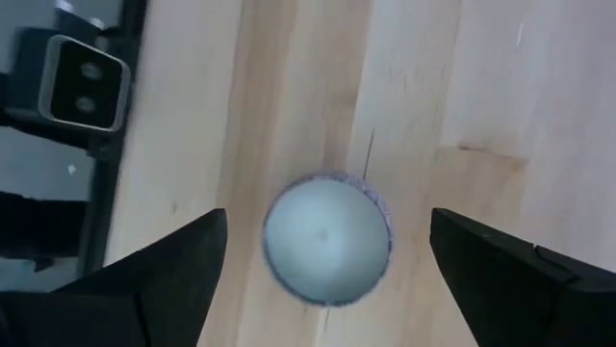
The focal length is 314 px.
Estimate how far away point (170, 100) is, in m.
0.194
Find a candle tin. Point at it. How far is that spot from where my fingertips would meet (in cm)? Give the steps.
Where the fingertips would meet: at (337, 227), depth: about 10.9 cm
Candle tin: at (327, 251), depth: about 14.2 cm
Forward = object depth - fingertip depth = 14.2 - 10.9 = 3.3 cm
Right of the fingertips: about -0.1 cm
Down from the fingertips: about 1.7 cm
Straight-line distance = sqrt(forward^2 + right^2 + down^2) = sqrt(3.3^2 + (-0.1)^2 + 1.7^2) = 3.7 cm
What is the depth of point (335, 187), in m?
0.143
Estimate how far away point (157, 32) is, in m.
0.197
